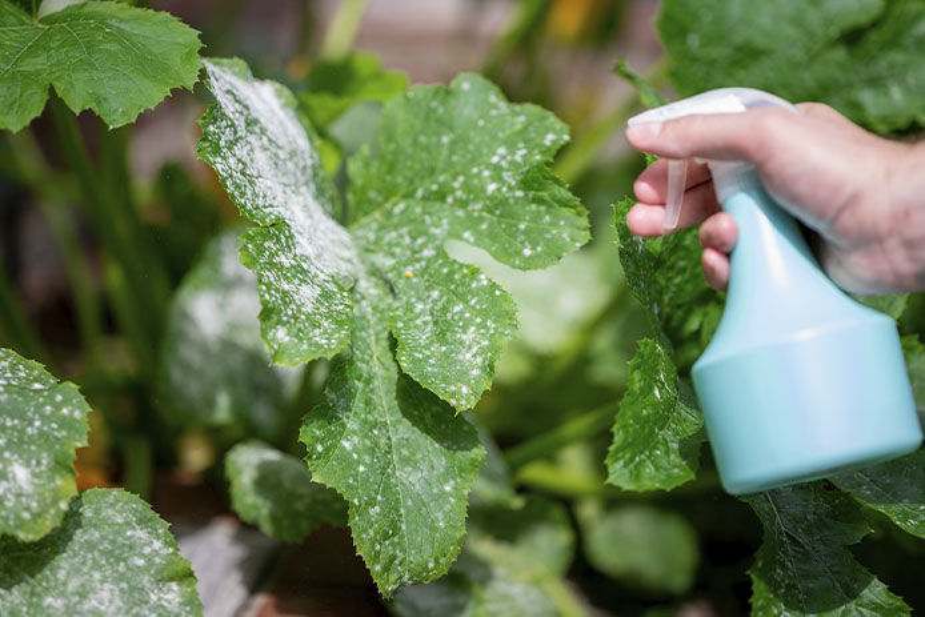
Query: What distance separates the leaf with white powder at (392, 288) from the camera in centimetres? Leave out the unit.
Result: 50.6
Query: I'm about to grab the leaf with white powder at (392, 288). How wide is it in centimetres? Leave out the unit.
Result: 13.0
